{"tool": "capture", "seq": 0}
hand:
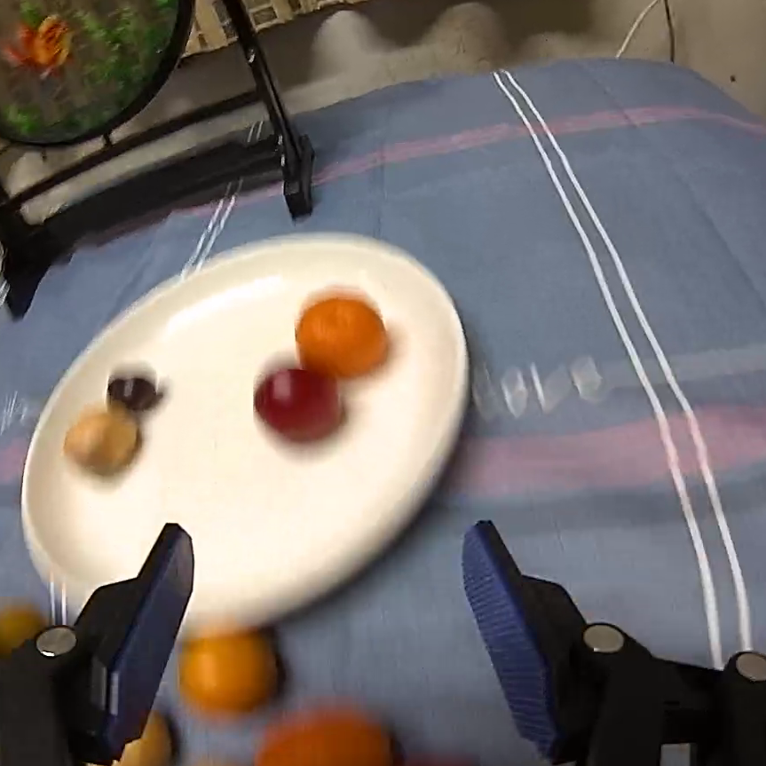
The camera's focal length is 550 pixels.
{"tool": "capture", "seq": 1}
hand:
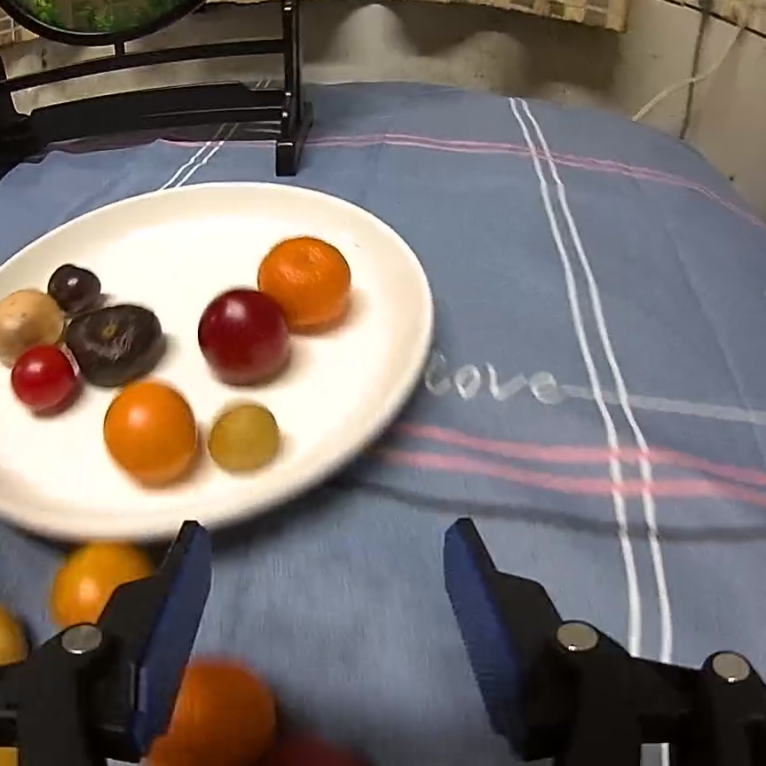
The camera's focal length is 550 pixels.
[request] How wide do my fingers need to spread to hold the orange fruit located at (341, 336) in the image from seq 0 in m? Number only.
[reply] 0.046
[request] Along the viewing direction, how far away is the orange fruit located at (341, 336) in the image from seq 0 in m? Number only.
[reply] 0.266
